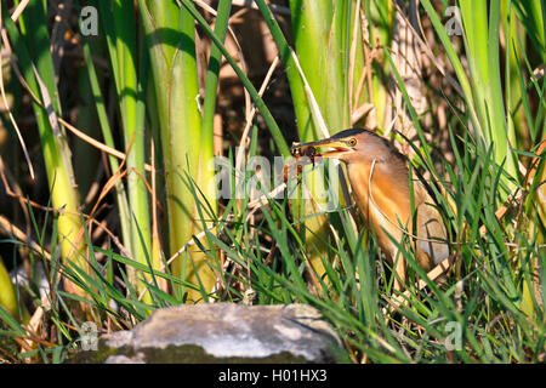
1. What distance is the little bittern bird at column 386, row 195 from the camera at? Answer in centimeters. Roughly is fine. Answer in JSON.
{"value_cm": 122}
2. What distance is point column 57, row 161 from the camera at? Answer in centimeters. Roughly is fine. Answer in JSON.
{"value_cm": 118}
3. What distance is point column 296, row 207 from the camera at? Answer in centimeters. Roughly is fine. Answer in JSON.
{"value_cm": 114}
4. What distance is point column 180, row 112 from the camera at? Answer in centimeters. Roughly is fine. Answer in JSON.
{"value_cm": 112}
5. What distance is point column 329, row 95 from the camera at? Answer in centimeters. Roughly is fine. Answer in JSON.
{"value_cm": 112}
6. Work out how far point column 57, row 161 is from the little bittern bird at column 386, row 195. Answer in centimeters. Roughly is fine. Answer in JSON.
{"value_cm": 34}
